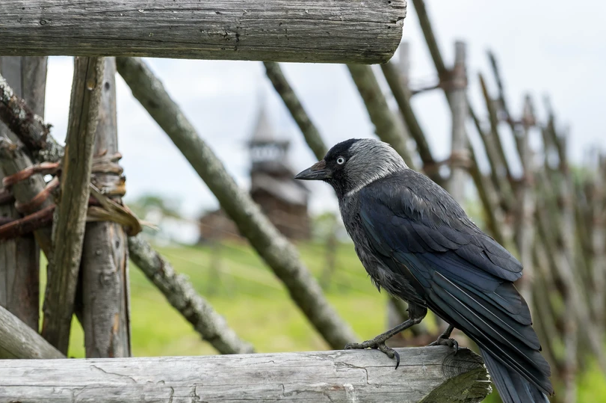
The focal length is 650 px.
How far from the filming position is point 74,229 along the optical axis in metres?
2.34

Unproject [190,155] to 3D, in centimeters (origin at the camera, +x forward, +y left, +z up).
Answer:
(291, 50, 20)

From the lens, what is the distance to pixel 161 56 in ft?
5.05

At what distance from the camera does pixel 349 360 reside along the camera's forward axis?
1.82 meters

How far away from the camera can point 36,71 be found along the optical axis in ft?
8.35

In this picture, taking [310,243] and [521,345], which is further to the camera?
[310,243]

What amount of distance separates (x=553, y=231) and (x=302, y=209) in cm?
1758

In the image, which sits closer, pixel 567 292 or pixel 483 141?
pixel 483 141

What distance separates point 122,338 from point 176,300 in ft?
1.31

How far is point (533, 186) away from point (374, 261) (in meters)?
5.03

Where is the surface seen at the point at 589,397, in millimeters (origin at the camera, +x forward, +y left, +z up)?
(7864, -3498, -2393)

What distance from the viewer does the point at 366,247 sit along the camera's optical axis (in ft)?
7.43

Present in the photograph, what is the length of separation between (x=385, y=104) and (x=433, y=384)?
2046 millimetres

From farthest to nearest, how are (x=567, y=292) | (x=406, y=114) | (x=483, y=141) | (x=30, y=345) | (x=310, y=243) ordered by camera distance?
(x=310, y=243) → (x=567, y=292) → (x=483, y=141) → (x=406, y=114) → (x=30, y=345)

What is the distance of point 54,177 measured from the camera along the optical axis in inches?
97.4

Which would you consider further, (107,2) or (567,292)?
(567,292)

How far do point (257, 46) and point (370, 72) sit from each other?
201 cm

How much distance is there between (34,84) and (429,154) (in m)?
2.80

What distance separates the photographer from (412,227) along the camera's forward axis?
2.15 m

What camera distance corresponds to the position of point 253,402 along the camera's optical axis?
1.70 m

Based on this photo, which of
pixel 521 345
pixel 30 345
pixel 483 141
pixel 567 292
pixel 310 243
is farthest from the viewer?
pixel 310 243

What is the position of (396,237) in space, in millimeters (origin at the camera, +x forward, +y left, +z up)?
(2152, -311, -119)

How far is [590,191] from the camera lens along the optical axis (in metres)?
10.0
